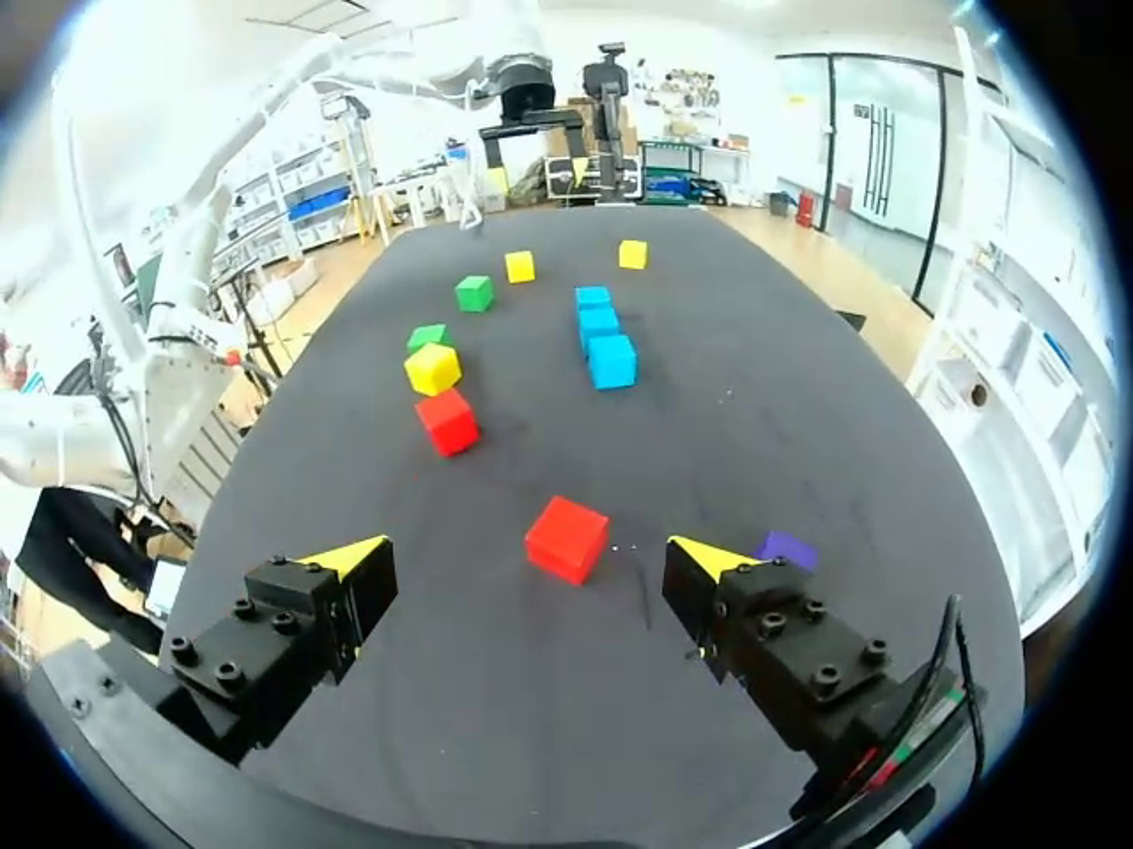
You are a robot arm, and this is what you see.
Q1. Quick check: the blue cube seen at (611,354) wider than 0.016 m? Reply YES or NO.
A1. YES.

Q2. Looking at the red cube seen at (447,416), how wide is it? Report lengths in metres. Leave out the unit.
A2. 0.031

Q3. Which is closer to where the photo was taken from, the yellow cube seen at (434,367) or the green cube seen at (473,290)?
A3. yellow cube

